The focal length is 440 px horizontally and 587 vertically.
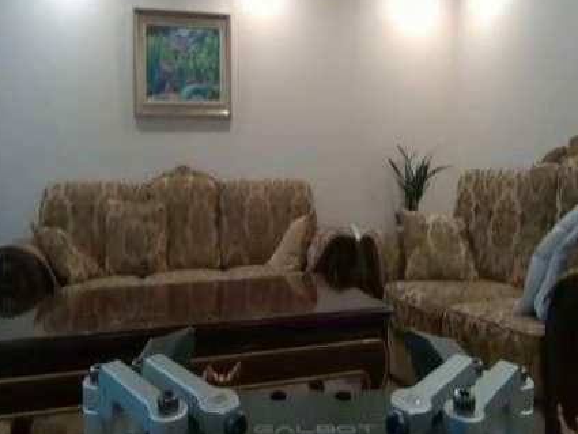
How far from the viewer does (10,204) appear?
127.47 inches

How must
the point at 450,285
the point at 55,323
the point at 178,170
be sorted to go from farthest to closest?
the point at 178,170
the point at 450,285
the point at 55,323

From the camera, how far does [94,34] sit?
3371 mm

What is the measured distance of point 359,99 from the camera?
393.3 centimetres

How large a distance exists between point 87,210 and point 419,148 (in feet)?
9.331

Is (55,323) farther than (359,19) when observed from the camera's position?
No

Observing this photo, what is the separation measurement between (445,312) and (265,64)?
2.299m

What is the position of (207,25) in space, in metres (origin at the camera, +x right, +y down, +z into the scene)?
(-0.676, -1.188, 3.576)

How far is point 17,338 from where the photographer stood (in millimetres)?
1475

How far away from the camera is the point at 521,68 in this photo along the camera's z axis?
133.73 inches

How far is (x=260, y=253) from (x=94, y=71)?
1.681m

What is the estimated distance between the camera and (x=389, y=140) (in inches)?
157.80

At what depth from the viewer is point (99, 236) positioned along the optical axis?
3.071 meters

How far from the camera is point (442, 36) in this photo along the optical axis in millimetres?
4126

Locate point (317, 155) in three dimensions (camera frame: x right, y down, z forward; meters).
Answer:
(0.243, -0.405, 3.843)

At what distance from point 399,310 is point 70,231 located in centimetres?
224.1

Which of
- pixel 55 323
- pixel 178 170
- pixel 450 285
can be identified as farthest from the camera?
pixel 178 170

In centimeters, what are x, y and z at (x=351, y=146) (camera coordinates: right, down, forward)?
(55.0, -47.6, 392.0)

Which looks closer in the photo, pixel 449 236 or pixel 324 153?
pixel 449 236

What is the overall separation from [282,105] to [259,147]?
341mm

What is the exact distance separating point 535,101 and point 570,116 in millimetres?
332

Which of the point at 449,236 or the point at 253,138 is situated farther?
the point at 253,138

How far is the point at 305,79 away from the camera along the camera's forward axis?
380.6 centimetres
